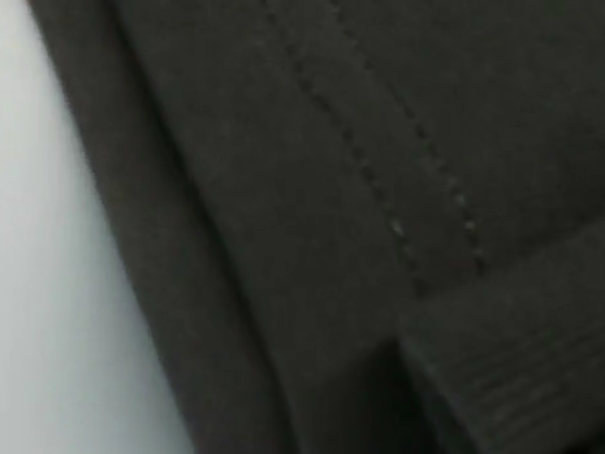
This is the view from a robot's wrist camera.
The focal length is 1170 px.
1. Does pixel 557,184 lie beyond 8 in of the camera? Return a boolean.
False
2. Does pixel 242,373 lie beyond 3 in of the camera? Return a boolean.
True
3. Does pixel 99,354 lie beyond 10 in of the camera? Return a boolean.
False
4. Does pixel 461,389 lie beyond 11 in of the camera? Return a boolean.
False
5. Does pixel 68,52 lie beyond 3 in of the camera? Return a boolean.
True
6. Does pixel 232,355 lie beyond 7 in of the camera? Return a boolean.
False
